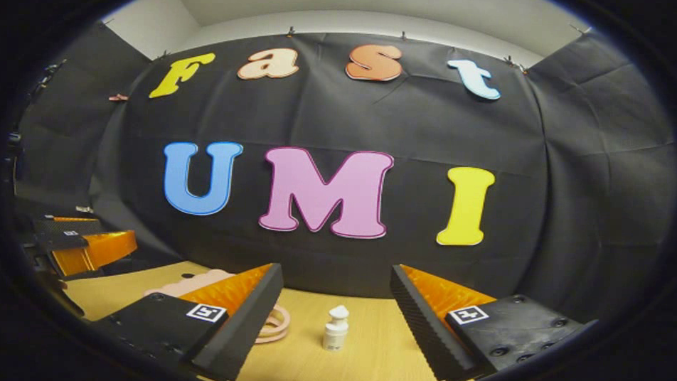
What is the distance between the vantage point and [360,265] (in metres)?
0.621

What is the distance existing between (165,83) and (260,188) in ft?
2.513

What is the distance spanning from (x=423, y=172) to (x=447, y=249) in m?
0.271

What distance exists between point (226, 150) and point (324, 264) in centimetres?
51.2

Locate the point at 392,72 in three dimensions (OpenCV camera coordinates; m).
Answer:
(0.189, -0.462, 0.664)

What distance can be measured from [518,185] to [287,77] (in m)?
0.897

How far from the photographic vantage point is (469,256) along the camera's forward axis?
58.1cm

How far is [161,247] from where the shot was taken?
65.1 centimetres

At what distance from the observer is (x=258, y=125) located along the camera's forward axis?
0.672 meters

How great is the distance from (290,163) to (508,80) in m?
0.928

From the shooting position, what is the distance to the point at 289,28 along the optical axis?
86.7 centimetres

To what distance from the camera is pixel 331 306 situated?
2.040 ft

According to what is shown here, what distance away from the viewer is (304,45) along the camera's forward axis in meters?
0.708

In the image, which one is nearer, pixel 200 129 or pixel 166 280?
pixel 166 280

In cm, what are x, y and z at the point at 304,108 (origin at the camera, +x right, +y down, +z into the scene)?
(-10.7, -29.4, 66.5)

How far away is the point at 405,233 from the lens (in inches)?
23.83

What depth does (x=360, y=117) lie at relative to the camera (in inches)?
25.43

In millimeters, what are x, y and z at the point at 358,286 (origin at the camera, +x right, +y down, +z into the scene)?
(62, 331, 629)

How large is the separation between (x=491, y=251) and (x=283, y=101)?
0.872 metres

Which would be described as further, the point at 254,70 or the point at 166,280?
the point at 254,70
